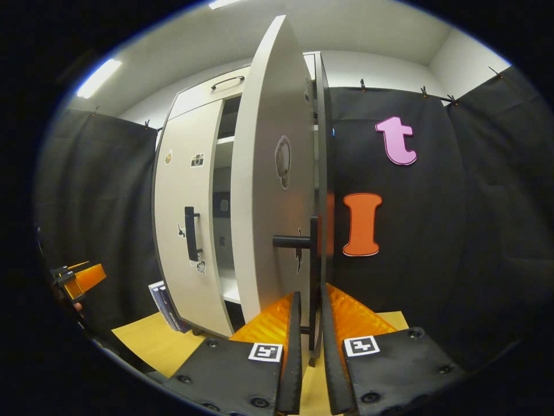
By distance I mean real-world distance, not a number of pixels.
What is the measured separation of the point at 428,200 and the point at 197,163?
0.900m

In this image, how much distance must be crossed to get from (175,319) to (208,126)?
2.643 ft

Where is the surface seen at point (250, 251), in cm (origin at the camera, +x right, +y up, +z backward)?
(-1.7, -3.0, -11.1)

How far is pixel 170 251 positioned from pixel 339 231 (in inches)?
27.13

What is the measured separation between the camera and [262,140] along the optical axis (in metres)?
0.120

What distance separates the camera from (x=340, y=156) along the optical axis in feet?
2.585

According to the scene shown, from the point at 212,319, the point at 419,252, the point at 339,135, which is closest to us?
the point at 212,319

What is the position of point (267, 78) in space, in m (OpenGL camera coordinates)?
(-0.013, 0.119, -0.115)

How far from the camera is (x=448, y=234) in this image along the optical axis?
555 mm

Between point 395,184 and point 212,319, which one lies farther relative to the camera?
point 395,184

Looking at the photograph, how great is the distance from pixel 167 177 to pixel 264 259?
516 mm

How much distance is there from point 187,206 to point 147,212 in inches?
37.34

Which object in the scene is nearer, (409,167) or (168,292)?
(168,292)

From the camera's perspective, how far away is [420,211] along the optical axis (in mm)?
636

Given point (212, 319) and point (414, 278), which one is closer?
point (212, 319)

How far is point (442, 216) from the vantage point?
580 millimetres

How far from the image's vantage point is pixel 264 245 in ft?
0.411

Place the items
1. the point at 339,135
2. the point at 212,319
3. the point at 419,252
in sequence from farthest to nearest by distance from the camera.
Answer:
the point at 339,135, the point at 419,252, the point at 212,319

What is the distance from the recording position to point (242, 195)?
111 millimetres

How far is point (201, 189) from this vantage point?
44.3 cm

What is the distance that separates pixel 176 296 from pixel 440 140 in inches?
53.59

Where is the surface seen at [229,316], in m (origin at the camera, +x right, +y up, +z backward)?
(-0.156, -0.361, -0.453)

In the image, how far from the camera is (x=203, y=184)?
441mm
